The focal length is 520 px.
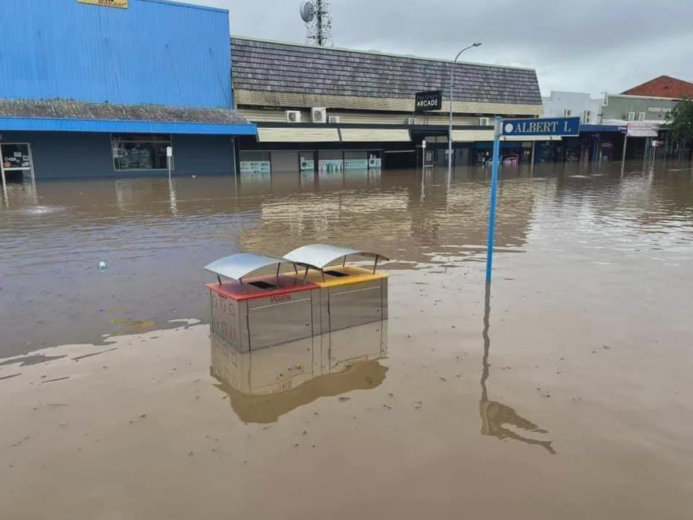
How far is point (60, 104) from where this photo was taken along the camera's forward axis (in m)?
29.1

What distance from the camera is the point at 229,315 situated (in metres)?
5.52

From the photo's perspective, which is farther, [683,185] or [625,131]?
[625,131]

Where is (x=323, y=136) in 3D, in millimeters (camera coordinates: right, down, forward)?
(-1594, -8528, 36101)

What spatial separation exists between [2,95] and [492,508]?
33214 mm

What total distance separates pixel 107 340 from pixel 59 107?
2786cm

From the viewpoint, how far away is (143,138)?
3257cm

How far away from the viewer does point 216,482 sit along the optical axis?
347cm

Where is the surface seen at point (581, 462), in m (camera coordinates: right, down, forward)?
(1.65, 1.42, 3.69)

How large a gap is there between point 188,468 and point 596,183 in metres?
29.4

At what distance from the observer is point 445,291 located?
25.5ft

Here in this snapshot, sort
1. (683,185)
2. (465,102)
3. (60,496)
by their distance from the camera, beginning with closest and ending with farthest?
1. (60,496)
2. (683,185)
3. (465,102)

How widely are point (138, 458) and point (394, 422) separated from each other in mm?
1936

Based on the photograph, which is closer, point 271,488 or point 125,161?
point 271,488

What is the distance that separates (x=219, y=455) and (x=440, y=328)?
3272 millimetres

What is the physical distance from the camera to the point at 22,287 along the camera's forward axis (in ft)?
26.2

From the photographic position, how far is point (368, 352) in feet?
18.3

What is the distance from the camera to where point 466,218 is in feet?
50.4

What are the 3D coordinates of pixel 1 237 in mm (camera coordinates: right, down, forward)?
(-8001, -520, 12134)

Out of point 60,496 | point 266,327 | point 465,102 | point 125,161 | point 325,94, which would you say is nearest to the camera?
point 60,496

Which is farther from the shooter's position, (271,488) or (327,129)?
(327,129)

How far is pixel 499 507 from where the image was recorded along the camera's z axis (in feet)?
10.7

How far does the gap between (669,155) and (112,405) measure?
76.0 meters
